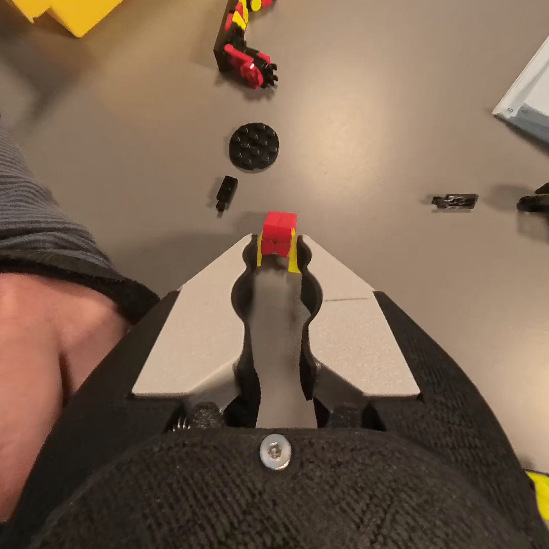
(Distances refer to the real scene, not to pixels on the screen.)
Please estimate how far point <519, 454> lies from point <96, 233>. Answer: 260 mm
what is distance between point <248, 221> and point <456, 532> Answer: 149 mm
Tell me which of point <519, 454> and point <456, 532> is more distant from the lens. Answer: point <519, 454>
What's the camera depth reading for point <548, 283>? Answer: 146 mm
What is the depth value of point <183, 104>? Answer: 182 mm
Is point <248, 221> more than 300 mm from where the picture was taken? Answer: no
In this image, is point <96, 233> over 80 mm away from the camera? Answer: yes
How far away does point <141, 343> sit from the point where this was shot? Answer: 78 mm
